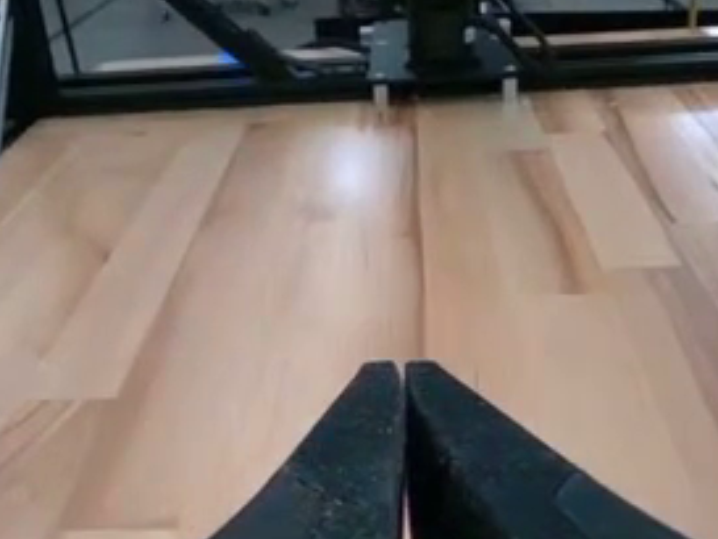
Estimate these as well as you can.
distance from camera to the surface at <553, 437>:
33.7 cm
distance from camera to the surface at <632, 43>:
75.8 cm
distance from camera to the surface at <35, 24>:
72.0 cm
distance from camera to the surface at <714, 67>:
71.3 cm
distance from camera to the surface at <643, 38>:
78.0 cm
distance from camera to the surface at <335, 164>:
60.1 cm
